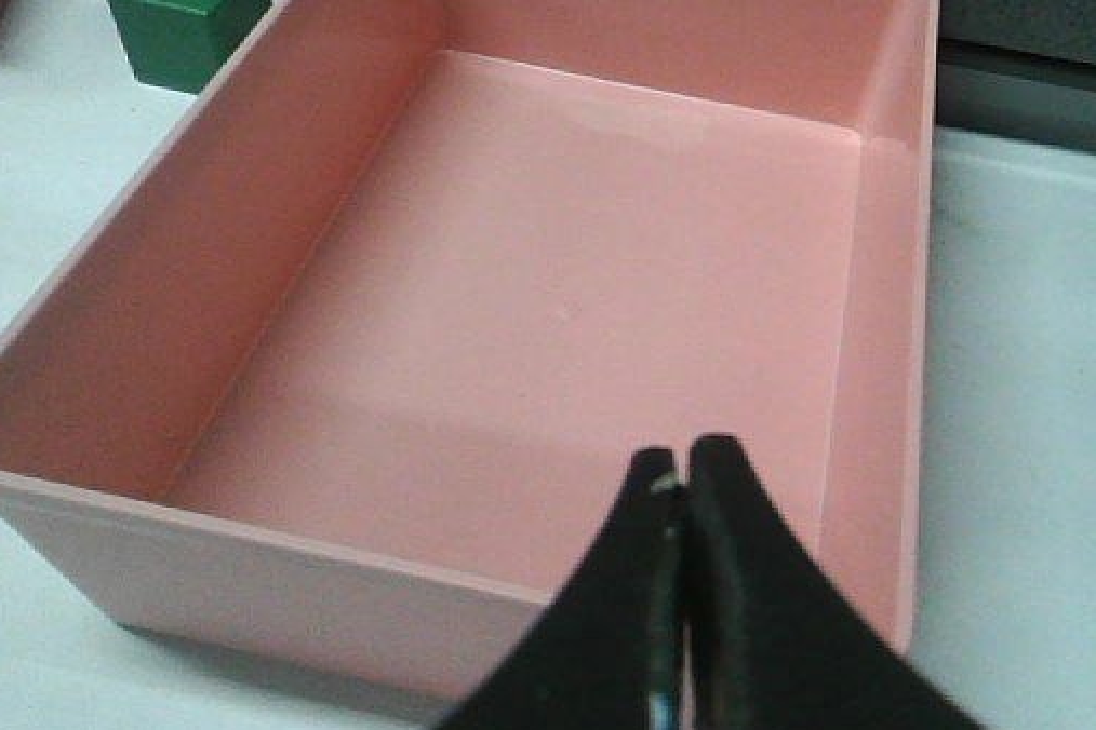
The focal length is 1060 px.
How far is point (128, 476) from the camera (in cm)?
33.5
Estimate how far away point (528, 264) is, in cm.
44.2
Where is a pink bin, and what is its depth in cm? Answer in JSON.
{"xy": [552, 188], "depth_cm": 47.5}
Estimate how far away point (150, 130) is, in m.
0.474
